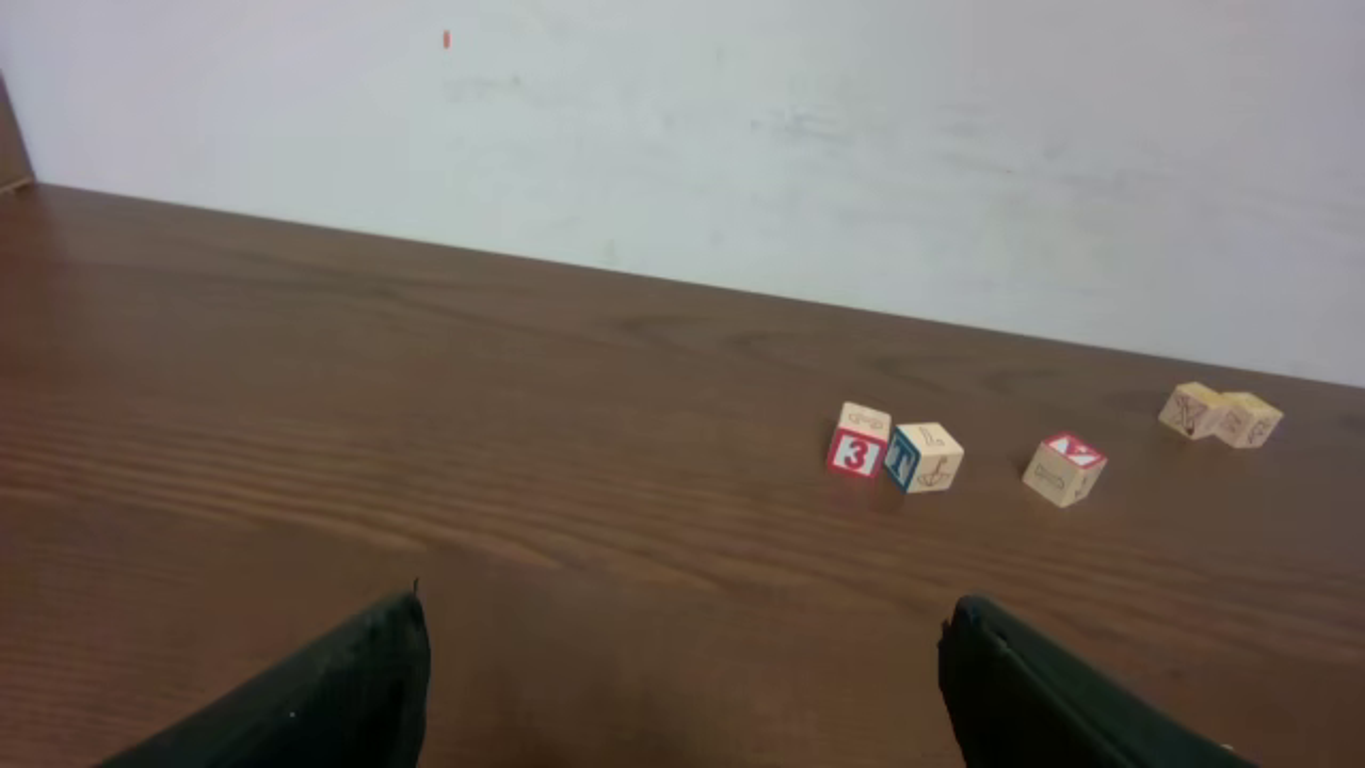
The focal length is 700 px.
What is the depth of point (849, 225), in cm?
57.8
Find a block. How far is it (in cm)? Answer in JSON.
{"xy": [926, 451], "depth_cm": 38.9}
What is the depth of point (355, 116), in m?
0.55
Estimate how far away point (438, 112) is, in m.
0.54
